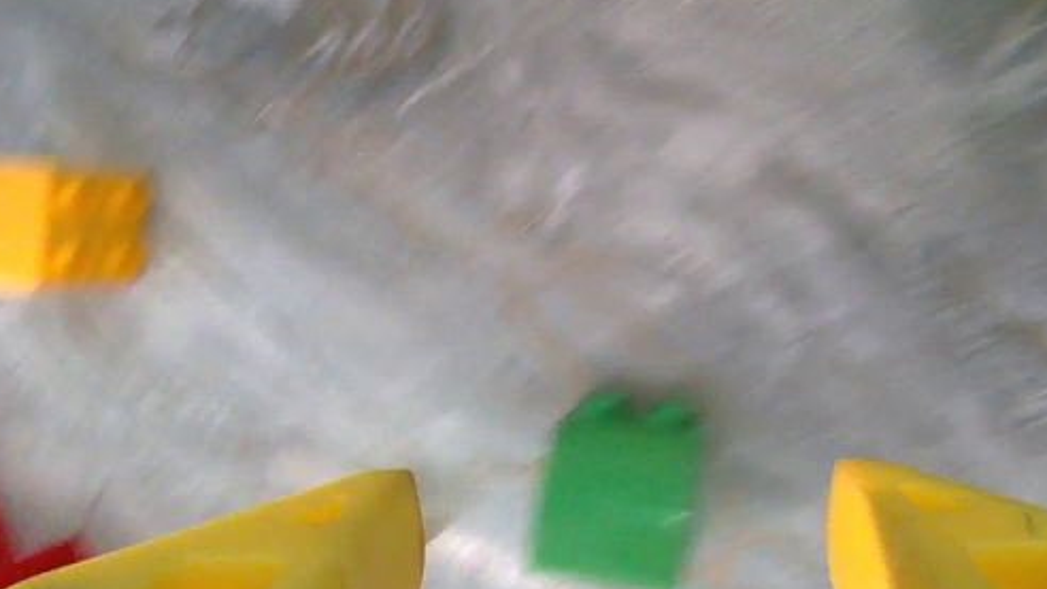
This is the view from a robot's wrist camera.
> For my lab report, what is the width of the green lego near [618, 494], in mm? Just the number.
34
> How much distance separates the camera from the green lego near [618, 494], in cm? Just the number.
17.3
